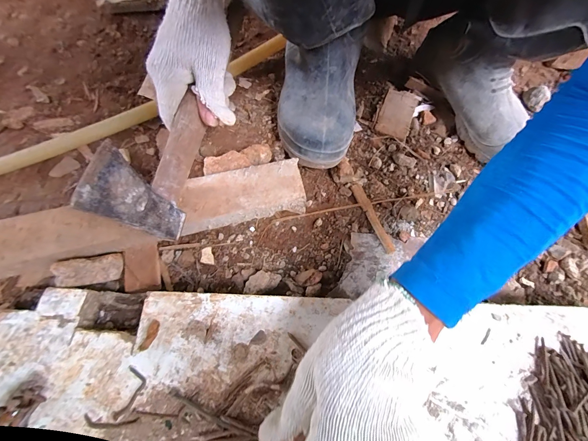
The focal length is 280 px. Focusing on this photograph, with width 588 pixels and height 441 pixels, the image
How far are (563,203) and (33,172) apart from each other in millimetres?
550

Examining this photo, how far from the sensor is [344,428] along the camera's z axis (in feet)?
0.56

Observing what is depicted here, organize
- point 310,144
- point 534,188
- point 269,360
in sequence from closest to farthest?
1. point 534,188
2. point 269,360
3. point 310,144

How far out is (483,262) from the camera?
202 mm

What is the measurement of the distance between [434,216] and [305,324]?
231 mm

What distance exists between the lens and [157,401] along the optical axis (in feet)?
0.78

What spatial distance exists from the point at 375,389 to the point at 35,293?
340 millimetres

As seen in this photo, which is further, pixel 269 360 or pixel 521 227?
pixel 269 360

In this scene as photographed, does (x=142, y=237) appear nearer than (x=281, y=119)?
Yes

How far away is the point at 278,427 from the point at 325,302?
0.11 m

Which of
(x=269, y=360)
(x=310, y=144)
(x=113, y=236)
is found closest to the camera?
(x=269, y=360)

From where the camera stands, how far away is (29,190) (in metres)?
0.35

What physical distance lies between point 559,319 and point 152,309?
1.301 ft

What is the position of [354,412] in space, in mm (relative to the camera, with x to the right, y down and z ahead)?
(38, 120, 174)

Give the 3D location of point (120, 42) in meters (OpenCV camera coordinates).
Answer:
(-0.281, -0.288, 0.451)

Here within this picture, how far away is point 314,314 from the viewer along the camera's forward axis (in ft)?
0.89

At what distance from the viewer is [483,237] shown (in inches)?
8.03

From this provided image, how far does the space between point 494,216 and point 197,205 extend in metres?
0.28

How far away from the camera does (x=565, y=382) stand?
0.24 metres

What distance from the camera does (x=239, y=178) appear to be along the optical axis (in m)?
0.33

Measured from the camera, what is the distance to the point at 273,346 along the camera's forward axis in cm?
25.7

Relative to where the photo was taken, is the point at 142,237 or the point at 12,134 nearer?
the point at 142,237

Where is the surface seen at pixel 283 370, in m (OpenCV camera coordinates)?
(-0.010, 0.134, 0.249)
